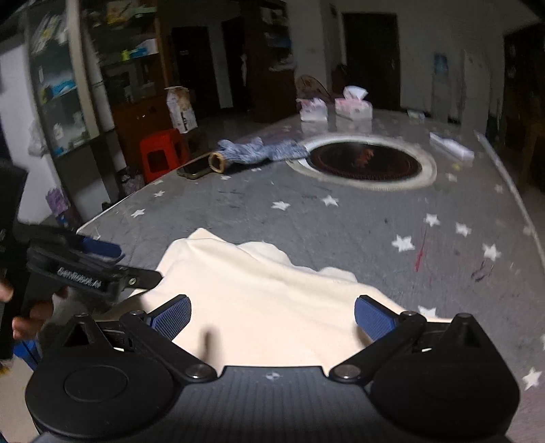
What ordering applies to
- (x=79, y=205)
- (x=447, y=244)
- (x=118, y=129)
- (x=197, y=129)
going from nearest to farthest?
1. (x=447, y=244)
2. (x=79, y=205)
3. (x=118, y=129)
4. (x=197, y=129)

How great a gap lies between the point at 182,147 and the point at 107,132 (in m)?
0.666

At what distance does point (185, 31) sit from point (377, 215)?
16.306 feet

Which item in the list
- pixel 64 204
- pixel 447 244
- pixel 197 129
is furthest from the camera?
pixel 197 129

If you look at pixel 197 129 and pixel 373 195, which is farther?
pixel 197 129

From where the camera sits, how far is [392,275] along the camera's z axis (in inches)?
8.69

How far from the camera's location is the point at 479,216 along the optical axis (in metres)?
0.277

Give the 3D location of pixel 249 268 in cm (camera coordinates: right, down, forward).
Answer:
(-2.0, 2.8, 21.6)

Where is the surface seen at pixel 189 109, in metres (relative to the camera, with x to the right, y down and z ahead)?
(-0.752, -1.149, 2.013)

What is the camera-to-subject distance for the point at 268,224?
12.18 inches

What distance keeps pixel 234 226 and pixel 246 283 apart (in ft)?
0.384

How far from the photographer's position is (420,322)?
3.13 inches

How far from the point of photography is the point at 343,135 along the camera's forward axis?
1.970ft

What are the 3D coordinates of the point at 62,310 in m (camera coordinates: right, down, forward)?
(-0.250, 0.089, 0.215)

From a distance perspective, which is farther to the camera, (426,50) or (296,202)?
(426,50)

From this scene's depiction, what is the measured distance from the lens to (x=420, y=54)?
2932 mm

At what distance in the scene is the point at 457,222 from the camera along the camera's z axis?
27.1cm

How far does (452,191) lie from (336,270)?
0.280 m

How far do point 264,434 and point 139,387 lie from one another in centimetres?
3.0

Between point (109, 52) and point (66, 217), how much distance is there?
1476mm

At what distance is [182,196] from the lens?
40.0 cm

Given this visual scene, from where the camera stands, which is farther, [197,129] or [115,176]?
[197,129]

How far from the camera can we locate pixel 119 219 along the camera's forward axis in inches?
14.47
